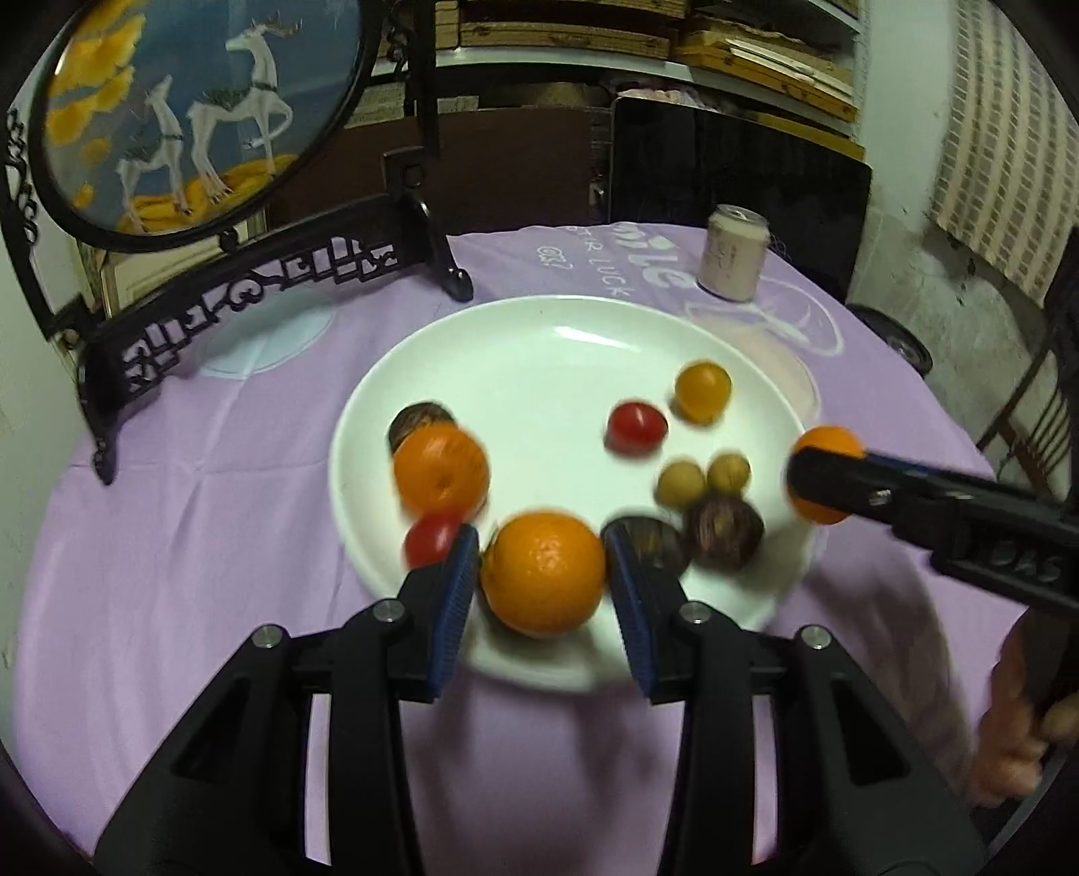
the tomato at (x=634, y=427) breadth: 3cm
the tomato at (x=634, y=427) to the plate at (x=533, y=375) dist: 9cm
